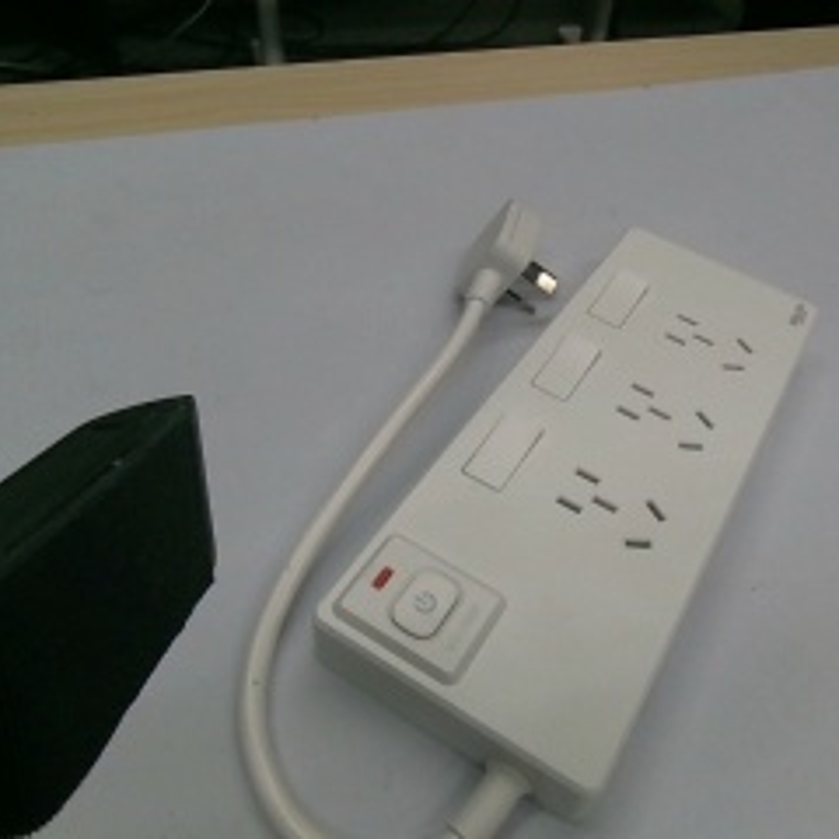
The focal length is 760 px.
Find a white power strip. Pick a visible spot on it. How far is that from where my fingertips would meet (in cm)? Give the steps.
Where the fingertips would meet: at (581, 433), depth ≈ 11.2 cm
White power strip: at (501, 613), depth ≈ 20.5 cm
Forward = object depth − fingertip depth = 20.5 − 11.2 = 9.3 cm
Right of the fingertips ≈ -1.3 cm
Down from the fingertips ≈ 5.0 cm
Total distance = √(forward² + right² + down²) = √(9.3² + (-1.3)² + 5.0²) = 10.6 cm
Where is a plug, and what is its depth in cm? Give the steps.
Position in the image: (501, 263)
Edge pixels: (480, 242), (551, 293)
Size in pixels = √((551 − 480)² + (293 − 242)²) = 87 px
Real size ≈ 3.6 cm
Depth = focal length × real size / size in pixels = 760 × 3.6 / 87 = 31.4 cm
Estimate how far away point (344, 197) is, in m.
0.35
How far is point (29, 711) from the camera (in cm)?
6.3
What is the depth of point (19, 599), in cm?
6.2
